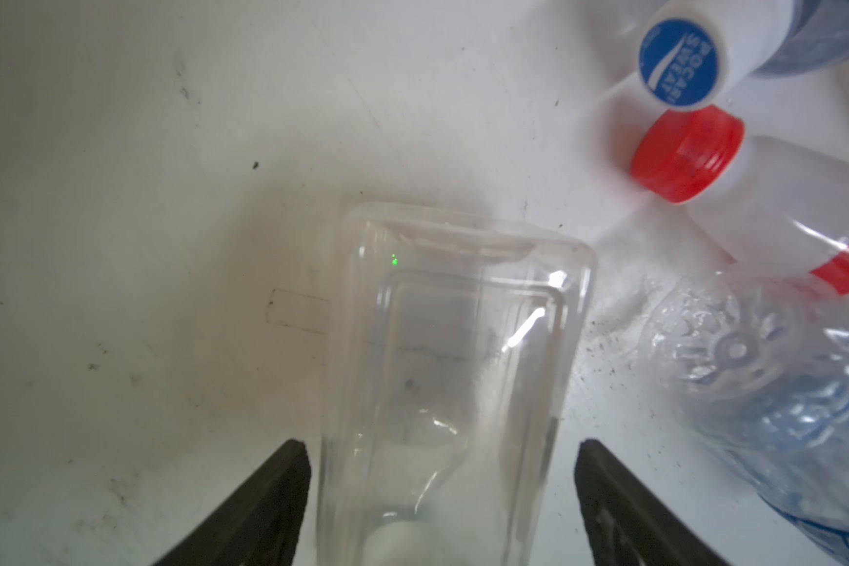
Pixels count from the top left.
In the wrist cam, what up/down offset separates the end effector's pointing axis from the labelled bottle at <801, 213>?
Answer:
Just 0.057 m up.
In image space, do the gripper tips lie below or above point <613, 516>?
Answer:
In the frame, the gripper tips are above point <613, 516>.
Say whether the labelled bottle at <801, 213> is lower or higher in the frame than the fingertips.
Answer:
In the frame, the labelled bottle at <801, 213> appears higher than the fingertips.
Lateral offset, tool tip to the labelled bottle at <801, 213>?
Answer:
That's 0.113 m right.
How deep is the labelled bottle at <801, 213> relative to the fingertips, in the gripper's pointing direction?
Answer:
About 0.038 m.
